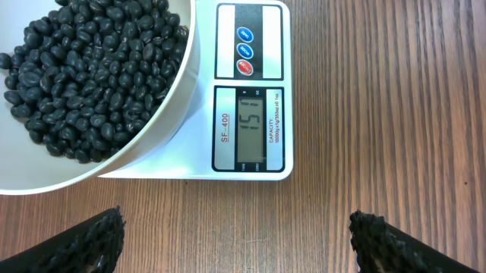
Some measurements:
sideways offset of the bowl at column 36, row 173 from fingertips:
left 0.122 meters
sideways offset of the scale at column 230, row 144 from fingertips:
left 0.009 meters
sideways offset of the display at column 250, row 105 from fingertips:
right 0.007 meters
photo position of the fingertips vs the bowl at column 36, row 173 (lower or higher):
lower
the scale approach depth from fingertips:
0.098 meters
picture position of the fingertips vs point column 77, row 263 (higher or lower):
higher
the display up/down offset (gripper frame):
up 0.009 meters
